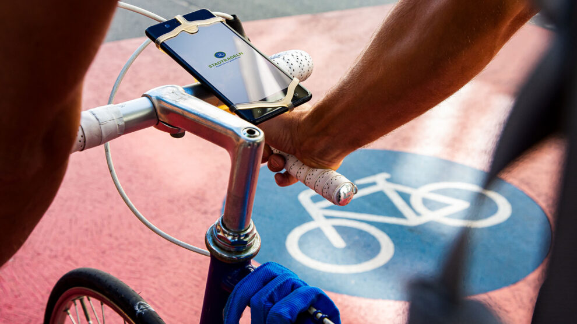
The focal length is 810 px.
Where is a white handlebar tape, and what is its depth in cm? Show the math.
Pixel: (320, 180)
Edge pixels: (272, 150), (352, 197)
Size in the image = √((352 - 272)² + (197 - 150)²) = 93 px
Physical size ≈ 10.1 cm
Distance = focal length × physical size / size in the image = 810 × 10.1 / 93 = 88.0 cm
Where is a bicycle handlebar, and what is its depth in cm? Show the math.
Pixel: (148, 115)
Edge pixels: (85, 111), (356, 187)
Size in the image = √((356 - 85)² + (187 - 111)²) = 281 px
Physical size ≈ 27.1 cm
Distance = focal length × physical size / size in the image = 810 × 27.1 / 281 = 78.1 cm
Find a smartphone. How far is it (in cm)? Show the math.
Pixel: (229, 66)
Edge pixels: (158, 24), (296, 105)
Size in the image = √((296 - 158)² + (105 - 24)²) = 160 px
Physical size ≈ 17.1 cm
Distance = focal length × physical size / size in the image = 810 × 17.1 / 160 = 86.6 cm
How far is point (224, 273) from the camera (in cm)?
82.1
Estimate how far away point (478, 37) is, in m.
1.00
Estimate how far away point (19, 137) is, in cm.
58.7
